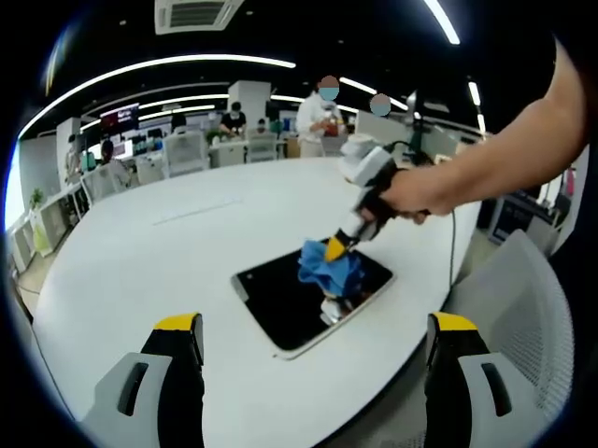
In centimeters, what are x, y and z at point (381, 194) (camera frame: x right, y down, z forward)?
(9.2, -4.4, 24.5)

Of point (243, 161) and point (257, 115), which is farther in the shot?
point (257, 115)

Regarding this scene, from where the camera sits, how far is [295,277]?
0.989 feet

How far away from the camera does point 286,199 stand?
61.5 centimetres

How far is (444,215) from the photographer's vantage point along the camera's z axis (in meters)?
0.22

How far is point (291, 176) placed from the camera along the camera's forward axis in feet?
2.89

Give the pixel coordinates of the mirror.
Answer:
(280, 299)

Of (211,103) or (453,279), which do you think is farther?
(211,103)

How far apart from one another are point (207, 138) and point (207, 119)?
3.34m

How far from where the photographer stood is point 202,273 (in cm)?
29.5

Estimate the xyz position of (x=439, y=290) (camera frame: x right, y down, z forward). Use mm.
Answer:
(223, 109, 280)

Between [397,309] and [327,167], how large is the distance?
3.286 ft

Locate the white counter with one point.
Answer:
[140, 261]

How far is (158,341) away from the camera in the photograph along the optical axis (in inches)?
2.42

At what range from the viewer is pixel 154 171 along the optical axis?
188.1 cm

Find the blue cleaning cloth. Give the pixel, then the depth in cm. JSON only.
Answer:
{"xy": [329, 269], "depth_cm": 29.4}

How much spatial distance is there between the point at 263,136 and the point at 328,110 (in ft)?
5.89

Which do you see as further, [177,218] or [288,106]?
[288,106]

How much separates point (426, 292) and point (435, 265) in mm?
95

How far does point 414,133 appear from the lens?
1822 mm
